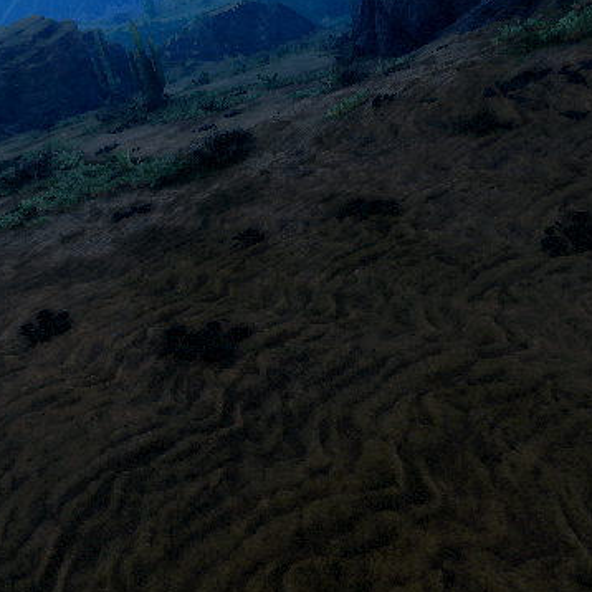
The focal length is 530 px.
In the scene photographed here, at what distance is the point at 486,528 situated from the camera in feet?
7.51

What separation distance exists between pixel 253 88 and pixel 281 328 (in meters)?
19.2

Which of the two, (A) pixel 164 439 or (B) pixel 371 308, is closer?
(A) pixel 164 439

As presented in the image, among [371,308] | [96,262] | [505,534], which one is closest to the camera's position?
[505,534]

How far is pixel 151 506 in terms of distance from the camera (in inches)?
113

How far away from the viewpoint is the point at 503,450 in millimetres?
2674

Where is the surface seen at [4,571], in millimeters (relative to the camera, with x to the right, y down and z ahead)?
(-1594, 1499, 2666)

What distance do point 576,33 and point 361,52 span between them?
16.8 metres

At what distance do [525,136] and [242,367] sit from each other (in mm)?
4755

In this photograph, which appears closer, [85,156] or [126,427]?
[126,427]

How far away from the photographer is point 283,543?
2464 millimetres

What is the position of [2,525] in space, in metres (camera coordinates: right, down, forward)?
(-1.78, 1.39, 3.01)

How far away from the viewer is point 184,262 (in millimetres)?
6280

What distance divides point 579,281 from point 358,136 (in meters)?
5.39

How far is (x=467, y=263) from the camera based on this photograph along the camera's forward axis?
4597 mm

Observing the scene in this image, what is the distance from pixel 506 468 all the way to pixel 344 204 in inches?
176

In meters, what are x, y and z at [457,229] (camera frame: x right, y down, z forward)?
(1.52, -0.59, 5.19)

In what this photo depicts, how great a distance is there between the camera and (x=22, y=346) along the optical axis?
5.29m

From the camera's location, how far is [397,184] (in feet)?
21.8

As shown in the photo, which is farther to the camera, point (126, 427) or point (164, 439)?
point (126, 427)

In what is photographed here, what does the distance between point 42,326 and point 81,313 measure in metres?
0.42

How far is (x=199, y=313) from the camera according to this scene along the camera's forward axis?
5027 millimetres

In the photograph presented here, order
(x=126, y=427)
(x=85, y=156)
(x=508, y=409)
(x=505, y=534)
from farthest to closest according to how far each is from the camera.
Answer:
(x=85, y=156), (x=126, y=427), (x=508, y=409), (x=505, y=534)
